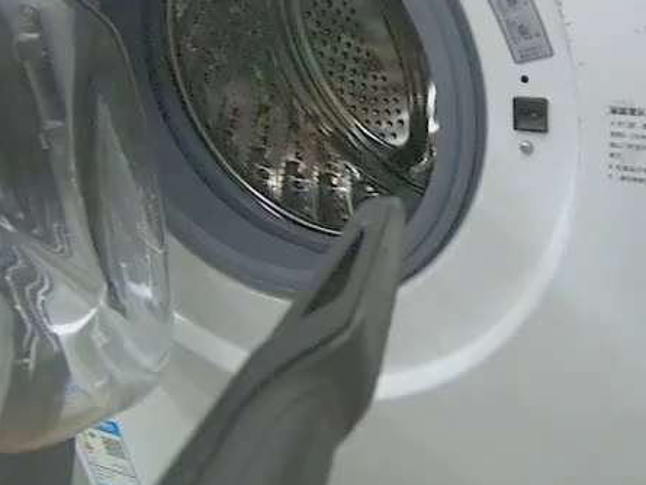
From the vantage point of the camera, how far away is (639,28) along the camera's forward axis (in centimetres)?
34.2

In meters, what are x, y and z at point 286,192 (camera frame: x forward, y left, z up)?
(0.695, 0.031, 0.047)

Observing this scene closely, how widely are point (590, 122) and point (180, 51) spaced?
0.406 m

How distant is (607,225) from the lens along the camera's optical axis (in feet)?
1.323

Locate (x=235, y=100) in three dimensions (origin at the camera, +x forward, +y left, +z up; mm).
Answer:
(726, 80, 137)

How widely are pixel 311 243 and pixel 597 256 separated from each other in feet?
0.903

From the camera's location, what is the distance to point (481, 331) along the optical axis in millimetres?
509

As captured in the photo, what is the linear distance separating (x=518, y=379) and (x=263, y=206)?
291 millimetres

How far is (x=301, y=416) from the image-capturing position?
8.4cm

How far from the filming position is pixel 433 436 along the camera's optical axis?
0.564 metres

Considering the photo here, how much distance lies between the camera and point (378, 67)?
85.3 centimetres

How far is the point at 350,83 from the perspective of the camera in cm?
87.3

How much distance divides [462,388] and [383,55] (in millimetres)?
451

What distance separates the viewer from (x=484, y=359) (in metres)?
0.501

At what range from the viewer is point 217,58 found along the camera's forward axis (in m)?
0.706

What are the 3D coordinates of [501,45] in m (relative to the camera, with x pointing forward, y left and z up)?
(0.410, -0.103, 0.117)
